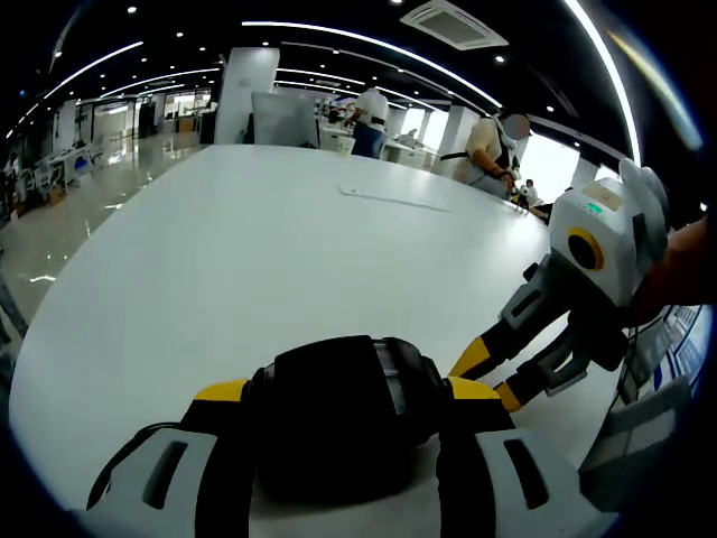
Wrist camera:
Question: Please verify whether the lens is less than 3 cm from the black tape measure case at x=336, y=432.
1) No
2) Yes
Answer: 1)

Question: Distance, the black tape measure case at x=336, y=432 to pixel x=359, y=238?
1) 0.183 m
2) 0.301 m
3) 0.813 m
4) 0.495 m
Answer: 2)

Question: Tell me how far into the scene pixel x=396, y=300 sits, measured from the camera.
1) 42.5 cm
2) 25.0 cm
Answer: 2)

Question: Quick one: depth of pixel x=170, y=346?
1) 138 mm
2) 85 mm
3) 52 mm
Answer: 1)

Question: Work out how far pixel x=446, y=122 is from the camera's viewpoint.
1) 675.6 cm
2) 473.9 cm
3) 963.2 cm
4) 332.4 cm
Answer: 2)

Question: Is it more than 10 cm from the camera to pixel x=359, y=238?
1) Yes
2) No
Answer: 1)

